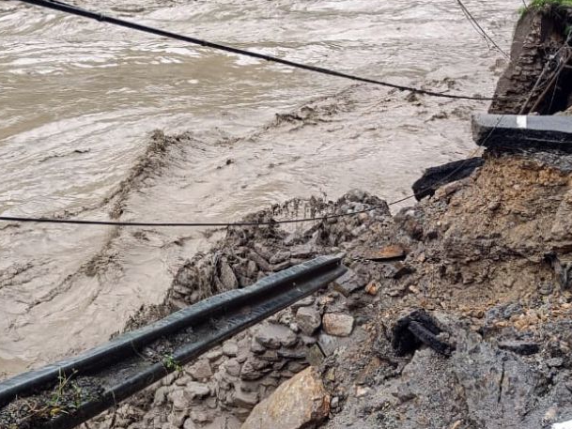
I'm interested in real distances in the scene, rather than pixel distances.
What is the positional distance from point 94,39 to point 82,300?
1510cm

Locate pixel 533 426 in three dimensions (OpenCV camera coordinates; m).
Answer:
(1.02, 0.88, 2.70)

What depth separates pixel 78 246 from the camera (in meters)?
7.82

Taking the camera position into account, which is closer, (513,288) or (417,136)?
(513,288)

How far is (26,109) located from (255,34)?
10.5 metres

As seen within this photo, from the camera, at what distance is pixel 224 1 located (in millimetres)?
26812

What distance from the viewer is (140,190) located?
9.30 m

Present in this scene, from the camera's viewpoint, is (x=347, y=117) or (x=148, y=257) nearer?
(x=148, y=257)

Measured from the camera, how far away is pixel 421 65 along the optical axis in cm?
1788

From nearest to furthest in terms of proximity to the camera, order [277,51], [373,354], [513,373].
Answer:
[513,373], [373,354], [277,51]

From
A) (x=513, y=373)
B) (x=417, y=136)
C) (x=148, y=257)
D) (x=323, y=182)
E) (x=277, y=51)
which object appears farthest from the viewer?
(x=277, y=51)

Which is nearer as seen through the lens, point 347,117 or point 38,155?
point 38,155

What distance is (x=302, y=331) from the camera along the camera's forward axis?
4.74m

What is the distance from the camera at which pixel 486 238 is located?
4.65 m

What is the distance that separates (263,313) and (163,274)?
2.98 metres

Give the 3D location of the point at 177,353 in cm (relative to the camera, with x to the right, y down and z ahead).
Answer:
(-65, 83, 376)

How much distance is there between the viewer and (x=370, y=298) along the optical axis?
5.01 meters

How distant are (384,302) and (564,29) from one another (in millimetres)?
7694

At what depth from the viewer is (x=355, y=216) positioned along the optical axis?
22.9 feet

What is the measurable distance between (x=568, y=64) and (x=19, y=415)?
918cm

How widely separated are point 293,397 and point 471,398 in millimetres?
1054

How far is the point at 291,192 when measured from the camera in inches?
368

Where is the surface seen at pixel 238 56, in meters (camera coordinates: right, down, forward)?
(-1.42, -4.60, 18.62)
